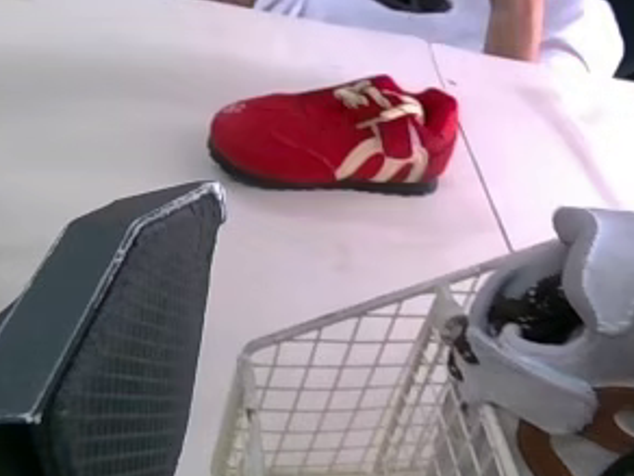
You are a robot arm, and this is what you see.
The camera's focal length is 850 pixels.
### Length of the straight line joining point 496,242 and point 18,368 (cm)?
53.2

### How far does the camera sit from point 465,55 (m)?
0.822

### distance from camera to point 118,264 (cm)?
7.6

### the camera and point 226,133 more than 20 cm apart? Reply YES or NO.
YES

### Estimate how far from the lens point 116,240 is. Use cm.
7.9

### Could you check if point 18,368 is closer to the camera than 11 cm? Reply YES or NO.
YES

